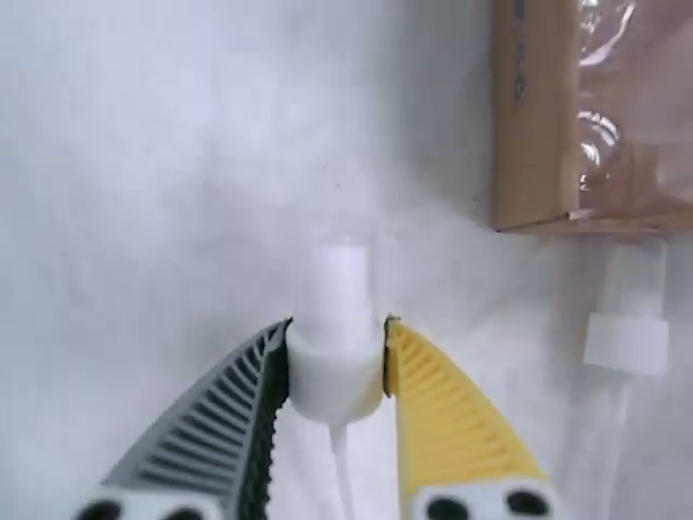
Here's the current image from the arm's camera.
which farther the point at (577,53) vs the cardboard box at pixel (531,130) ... the cardboard box at pixel (531,130)
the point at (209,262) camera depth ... 162 mm
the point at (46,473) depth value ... 159 mm
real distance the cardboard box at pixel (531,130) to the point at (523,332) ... 69 mm
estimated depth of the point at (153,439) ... 88 mm
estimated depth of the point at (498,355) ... 165 mm
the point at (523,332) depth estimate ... 166 mm
